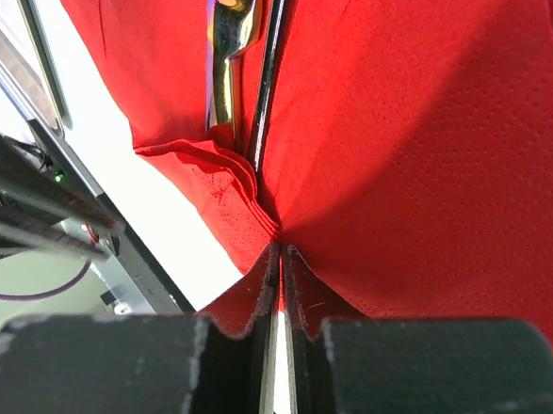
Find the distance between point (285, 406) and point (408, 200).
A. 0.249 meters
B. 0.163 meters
A
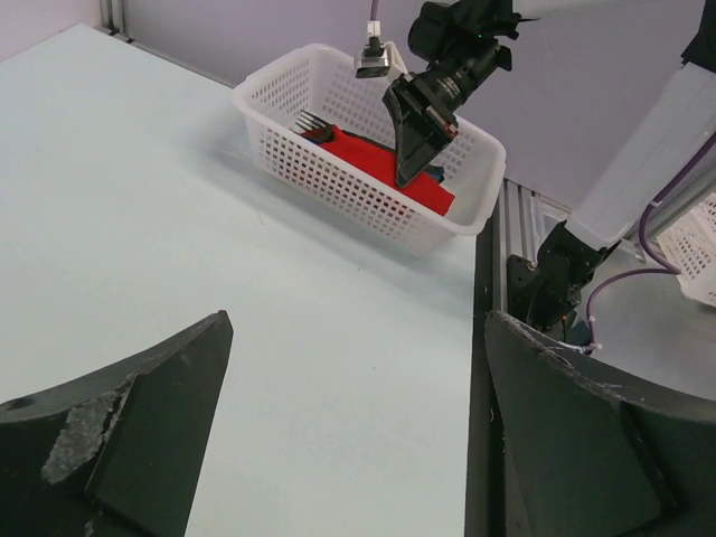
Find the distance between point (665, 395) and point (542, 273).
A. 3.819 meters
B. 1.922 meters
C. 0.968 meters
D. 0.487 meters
D
